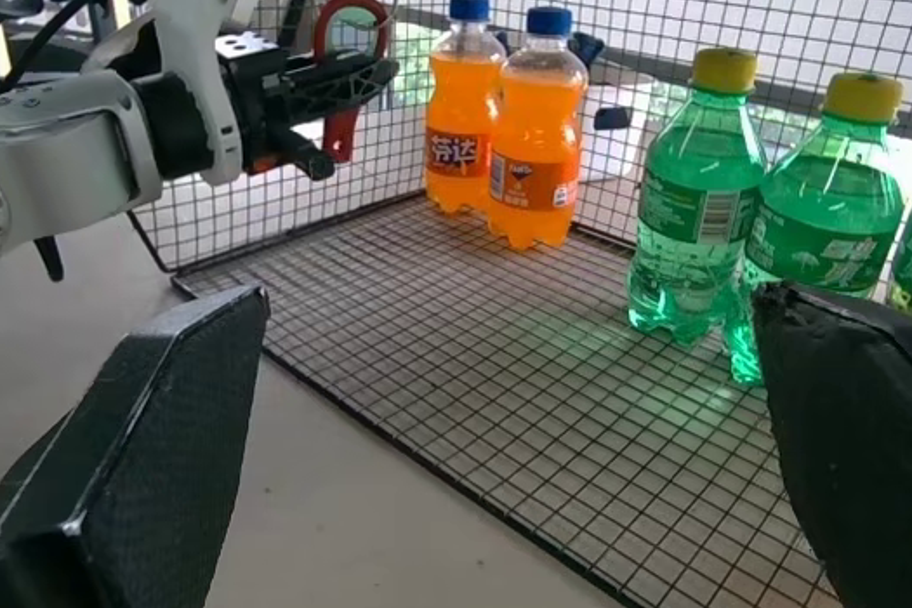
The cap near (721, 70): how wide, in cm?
I'd put it at 3 cm.

